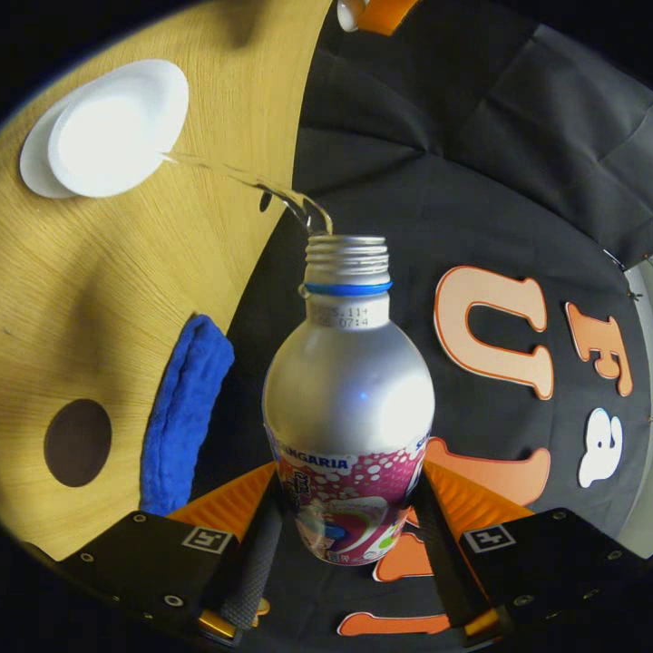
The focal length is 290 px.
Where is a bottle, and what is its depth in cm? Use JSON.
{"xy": [349, 402], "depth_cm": 8.0}
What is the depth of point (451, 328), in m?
0.500
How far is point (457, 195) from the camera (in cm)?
60.4
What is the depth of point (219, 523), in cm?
7.4
